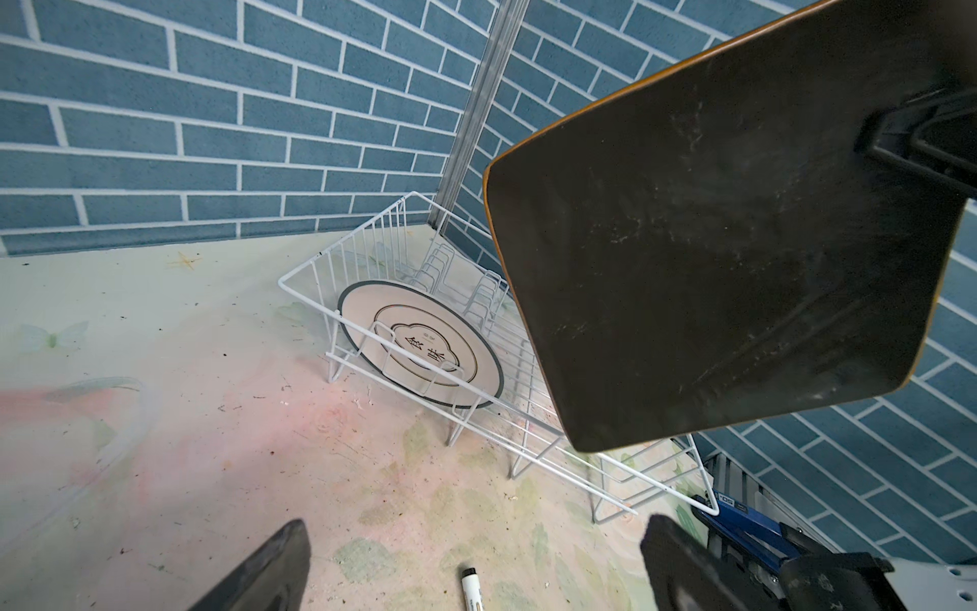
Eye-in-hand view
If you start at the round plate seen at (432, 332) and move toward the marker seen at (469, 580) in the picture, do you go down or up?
Down.
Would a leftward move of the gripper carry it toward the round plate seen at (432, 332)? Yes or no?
Yes.
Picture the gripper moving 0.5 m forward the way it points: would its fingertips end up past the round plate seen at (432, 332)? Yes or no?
Yes.
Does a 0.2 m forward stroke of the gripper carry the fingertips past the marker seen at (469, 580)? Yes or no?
Yes.
